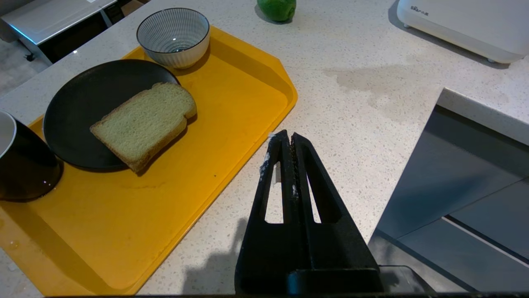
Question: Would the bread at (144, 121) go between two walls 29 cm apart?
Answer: yes

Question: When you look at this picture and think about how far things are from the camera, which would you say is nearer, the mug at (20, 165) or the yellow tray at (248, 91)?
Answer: mug

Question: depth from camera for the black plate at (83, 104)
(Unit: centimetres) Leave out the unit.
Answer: 42.1

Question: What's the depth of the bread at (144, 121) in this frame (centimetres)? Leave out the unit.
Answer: 37.5

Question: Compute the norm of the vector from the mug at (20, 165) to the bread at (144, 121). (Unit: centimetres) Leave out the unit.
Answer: 14.2

